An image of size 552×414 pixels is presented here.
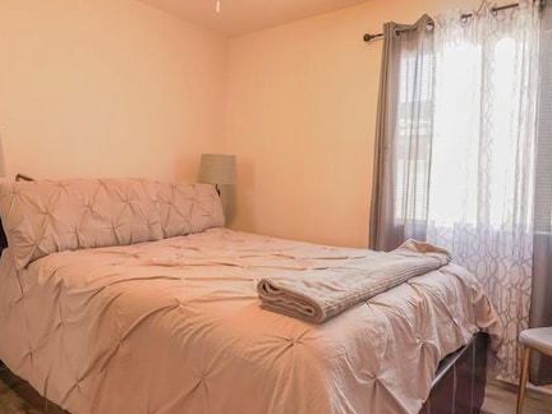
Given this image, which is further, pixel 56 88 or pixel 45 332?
pixel 56 88

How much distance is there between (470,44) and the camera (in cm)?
282

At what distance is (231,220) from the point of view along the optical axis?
13.6 ft

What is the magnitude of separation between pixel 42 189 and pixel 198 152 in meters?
1.79

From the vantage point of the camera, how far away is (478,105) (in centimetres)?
279

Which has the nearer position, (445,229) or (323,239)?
(445,229)

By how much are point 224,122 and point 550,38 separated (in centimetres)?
263

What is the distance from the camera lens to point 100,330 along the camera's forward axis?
5.17 ft

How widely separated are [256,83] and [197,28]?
0.71 metres

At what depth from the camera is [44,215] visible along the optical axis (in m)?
2.15

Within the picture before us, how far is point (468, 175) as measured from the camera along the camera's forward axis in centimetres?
281

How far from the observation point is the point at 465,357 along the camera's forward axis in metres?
1.96

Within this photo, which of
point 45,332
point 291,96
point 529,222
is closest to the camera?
point 45,332

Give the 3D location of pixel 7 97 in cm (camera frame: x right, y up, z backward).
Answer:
(-165, 67, -248)

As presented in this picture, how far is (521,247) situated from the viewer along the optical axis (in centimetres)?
263

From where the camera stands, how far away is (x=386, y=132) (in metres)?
3.09

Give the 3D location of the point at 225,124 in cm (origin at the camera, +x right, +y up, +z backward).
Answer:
(-51, 81, -418)

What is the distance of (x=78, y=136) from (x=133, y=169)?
1.70 ft

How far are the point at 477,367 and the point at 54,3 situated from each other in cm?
329

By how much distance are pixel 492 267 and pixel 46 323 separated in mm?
2552

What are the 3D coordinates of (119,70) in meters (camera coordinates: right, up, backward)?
(-1.19, 1.03, -3.14)

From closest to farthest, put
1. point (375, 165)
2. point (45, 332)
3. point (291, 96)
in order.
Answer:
point (45, 332) < point (375, 165) < point (291, 96)

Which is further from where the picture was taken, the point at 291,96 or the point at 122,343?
the point at 291,96
